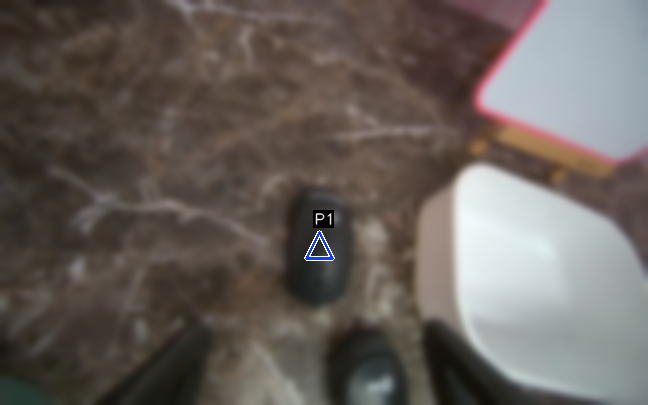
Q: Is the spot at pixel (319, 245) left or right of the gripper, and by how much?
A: 0.2 cm to the right
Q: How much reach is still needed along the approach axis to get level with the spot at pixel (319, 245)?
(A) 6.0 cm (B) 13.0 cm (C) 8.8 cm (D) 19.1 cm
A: C
